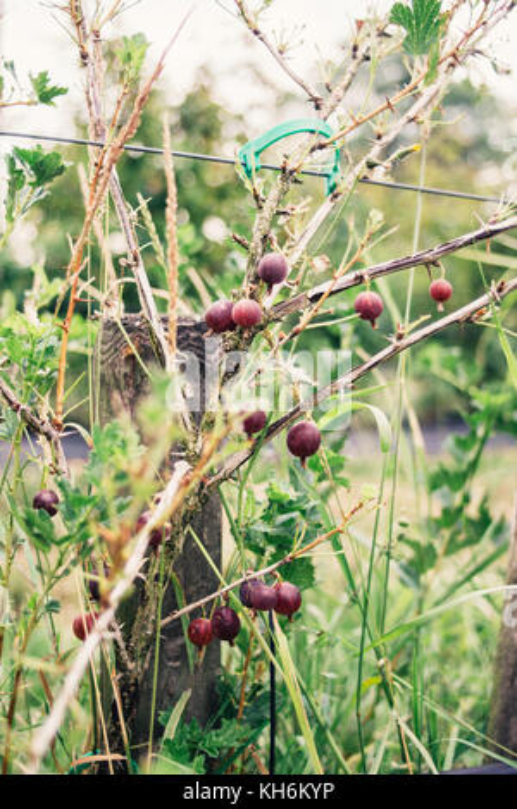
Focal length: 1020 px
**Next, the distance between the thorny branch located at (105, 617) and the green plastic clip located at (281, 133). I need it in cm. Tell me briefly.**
31.6 centimetres

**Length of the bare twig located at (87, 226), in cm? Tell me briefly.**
23.4 centimetres end to end.

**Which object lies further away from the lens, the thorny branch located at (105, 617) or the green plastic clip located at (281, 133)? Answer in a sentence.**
The green plastic clip is deeper.

